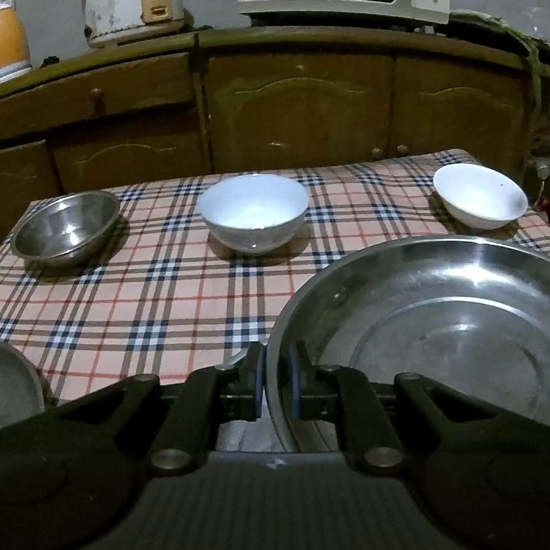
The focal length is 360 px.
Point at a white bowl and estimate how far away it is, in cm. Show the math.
Position in the image: (254, 214)
Edges: (208, 228), (308, 195)
Apparent size = sqrt((308 - 208)^2 + (228 - 195)^2) = 105 px
Real size ≈ 12.2 cm
Distance = focal length * real size / apparent size = 360 * 12.2 / 105 = 41.8 cm
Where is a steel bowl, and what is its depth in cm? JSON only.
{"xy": [65, 233], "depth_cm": 46.8}
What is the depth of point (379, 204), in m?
0.515
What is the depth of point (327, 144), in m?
0.714
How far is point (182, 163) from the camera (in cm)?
73.9
